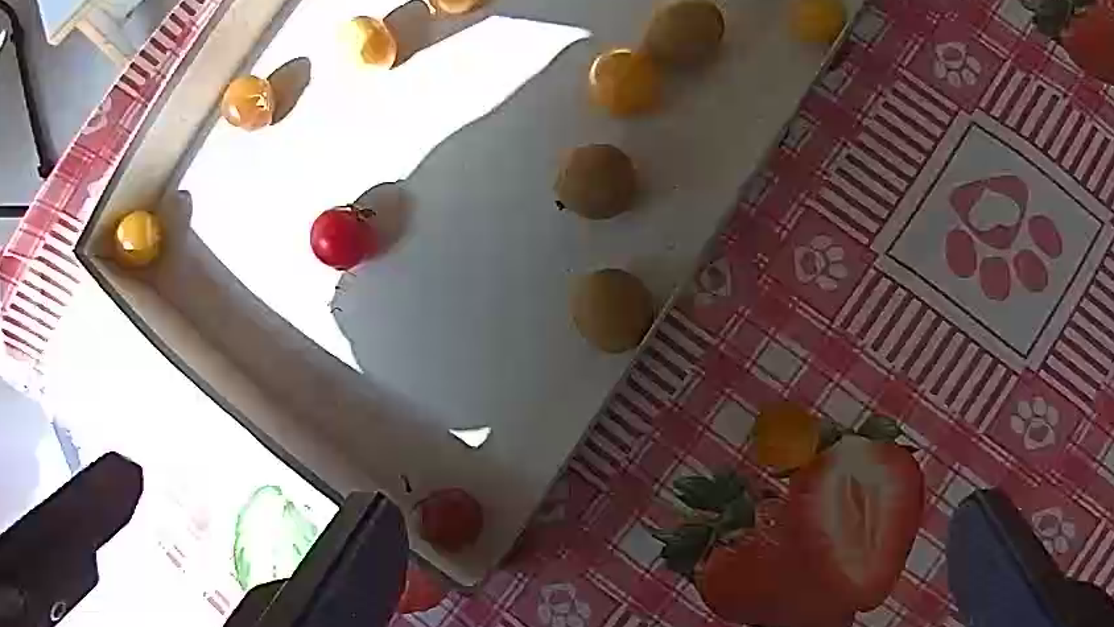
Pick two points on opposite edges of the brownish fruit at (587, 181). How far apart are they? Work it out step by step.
Actual size ~ 2.7 cm
Opposite edges: (556, 181), (638, 181)
Size in pixels = 638 - 556 = 82 px
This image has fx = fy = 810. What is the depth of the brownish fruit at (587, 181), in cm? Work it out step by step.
Depth = focal length * actual size / size in pixels = 810 * 2.7 / 82 = 26.7 cm
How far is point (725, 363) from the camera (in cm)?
27.3
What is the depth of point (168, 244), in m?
0.281
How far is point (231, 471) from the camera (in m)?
0.275
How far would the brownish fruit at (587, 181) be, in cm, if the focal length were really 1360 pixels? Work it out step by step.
Depth = focal length * actual size / size in pixels = 1360 * 2.7 / 82 = 44.8 cm
